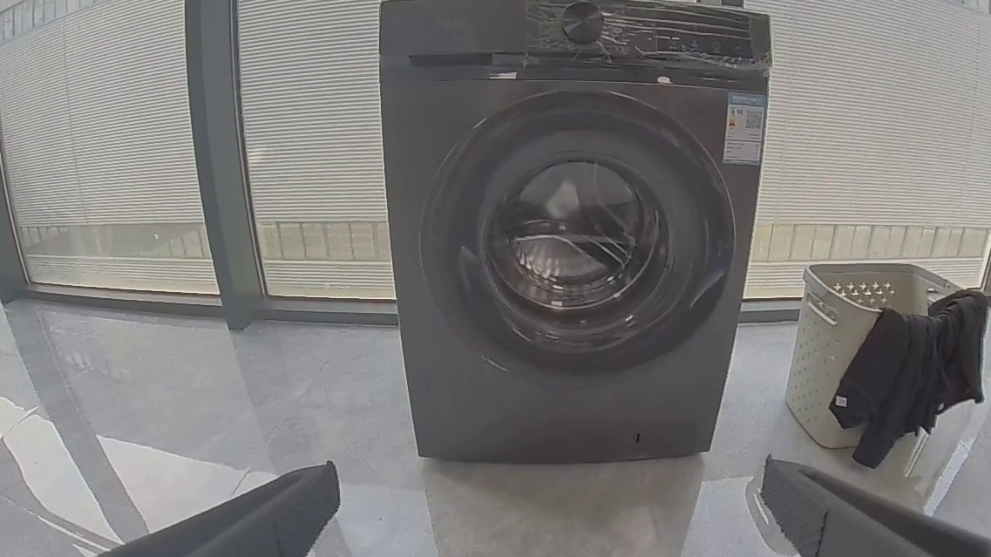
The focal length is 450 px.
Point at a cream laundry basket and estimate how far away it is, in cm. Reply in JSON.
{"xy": [851, 281], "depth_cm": 97.0}
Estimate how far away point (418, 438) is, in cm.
80.9
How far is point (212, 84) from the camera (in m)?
1.10
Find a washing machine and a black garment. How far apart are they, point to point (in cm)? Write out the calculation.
Washing machine: pixel (573, 146), depth ≈ 62.7 cm
Black garment: pixel (916, 365), depth ≈ 69.1 cm
Gap across the image ≈ 76.2 cm
Depth gap = 69.1 - 62.7 = 6.4 cm
Straight-line distance = √(gap across the image² + depth gap²) = √(76.2² + 6.4²) = 76.5 cm
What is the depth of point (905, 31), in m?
1.17
